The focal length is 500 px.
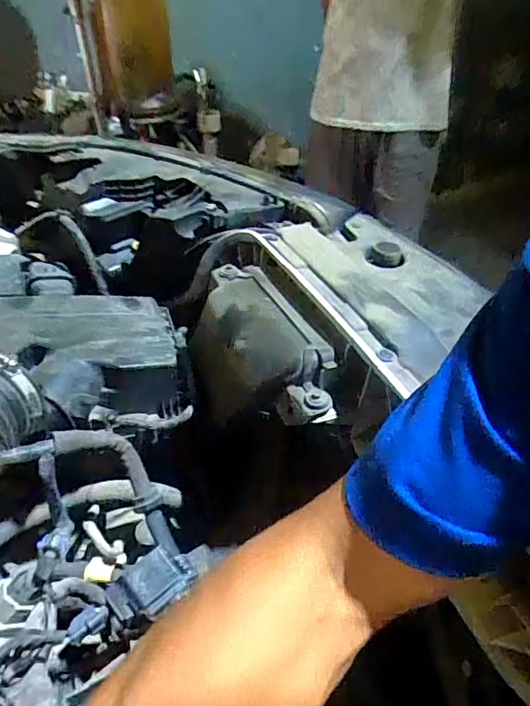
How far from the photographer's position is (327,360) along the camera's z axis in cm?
46.0

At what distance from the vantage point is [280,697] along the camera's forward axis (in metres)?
0.248

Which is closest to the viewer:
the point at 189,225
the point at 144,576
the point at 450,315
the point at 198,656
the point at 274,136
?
the point at 198,656

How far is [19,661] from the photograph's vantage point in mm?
354

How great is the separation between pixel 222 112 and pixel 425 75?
614mm

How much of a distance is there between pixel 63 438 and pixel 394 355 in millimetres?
292

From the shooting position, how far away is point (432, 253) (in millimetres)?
652

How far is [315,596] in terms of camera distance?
0.261 meters

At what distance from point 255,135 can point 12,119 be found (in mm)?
837

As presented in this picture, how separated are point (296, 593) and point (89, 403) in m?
0.350

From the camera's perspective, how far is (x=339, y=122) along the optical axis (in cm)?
163.3

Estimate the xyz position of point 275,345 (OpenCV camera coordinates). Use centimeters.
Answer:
(1.0, -0.7, 48.4)

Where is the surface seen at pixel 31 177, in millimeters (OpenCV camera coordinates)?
(-359, -271, 776)

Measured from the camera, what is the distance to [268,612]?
9.93 inches

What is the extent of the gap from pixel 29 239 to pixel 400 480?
2.465 feet

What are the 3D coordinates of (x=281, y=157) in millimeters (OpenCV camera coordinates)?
(69, -835, 2148)

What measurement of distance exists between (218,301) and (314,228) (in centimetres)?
17.6

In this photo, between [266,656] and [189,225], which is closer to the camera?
[266,656]

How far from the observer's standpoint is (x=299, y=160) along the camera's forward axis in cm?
223.3

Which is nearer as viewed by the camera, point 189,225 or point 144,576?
point 144,576

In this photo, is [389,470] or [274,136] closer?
[389,470]

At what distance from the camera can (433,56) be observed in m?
1.310

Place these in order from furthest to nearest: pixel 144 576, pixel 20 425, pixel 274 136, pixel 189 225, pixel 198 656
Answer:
1. pixel 274 136
2. pixel 189 225
3. pixel 20 425
4. pixel 144 576
5. pixel 198 656
